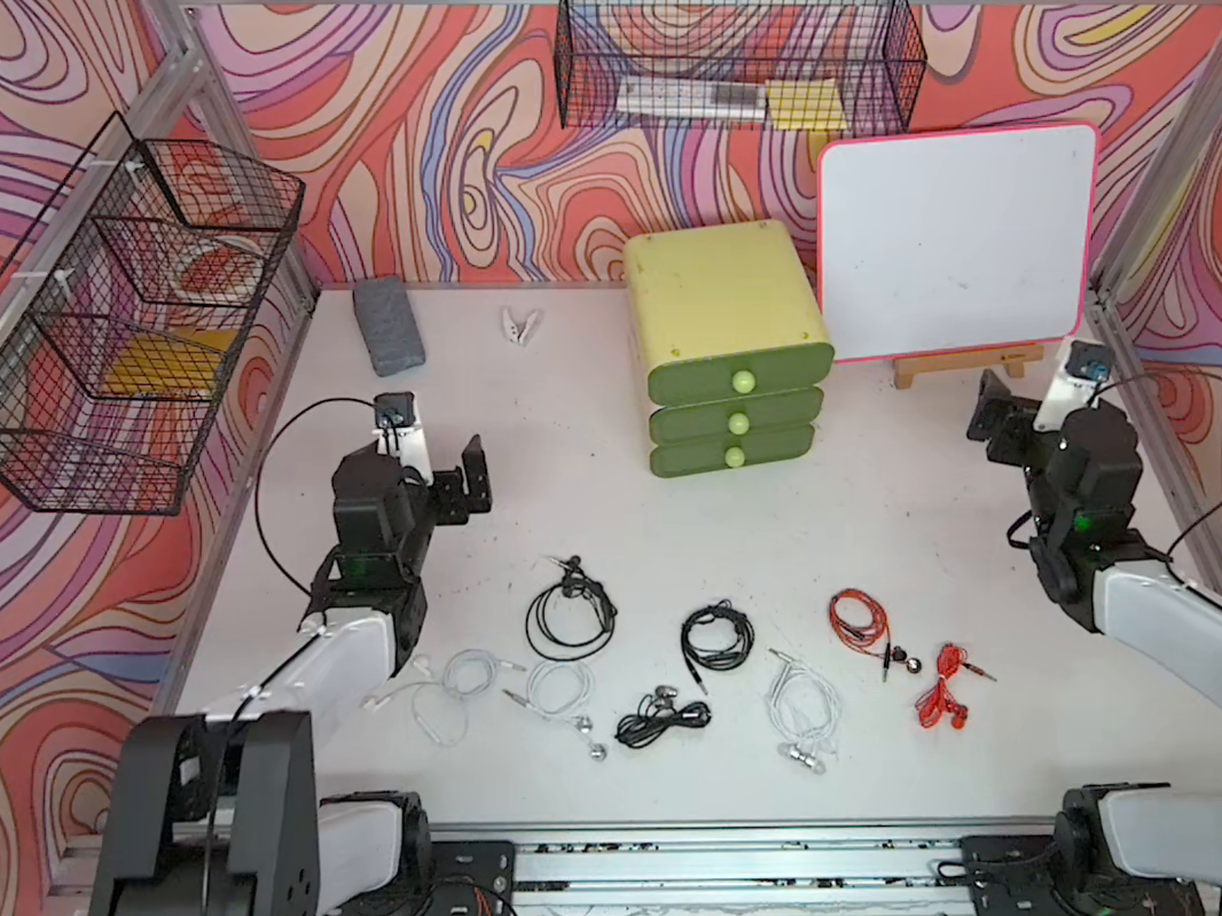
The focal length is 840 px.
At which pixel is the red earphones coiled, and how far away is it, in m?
(861, 623), 0.909 m
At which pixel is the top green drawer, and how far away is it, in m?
(811, 366), 0.875 m
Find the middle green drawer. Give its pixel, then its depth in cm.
(784, 409), 93.4 cm
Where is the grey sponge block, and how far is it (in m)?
(386, 312), 1.161 m
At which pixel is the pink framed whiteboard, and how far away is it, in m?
(930, 241), 1.022 m
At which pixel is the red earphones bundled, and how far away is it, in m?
(937, 705), 0.832 m
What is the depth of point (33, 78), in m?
0.741
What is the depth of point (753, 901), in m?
0.744
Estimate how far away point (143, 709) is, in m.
0.893
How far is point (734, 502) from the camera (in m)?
0.993
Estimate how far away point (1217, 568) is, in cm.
97.6
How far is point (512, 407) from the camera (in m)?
1.095
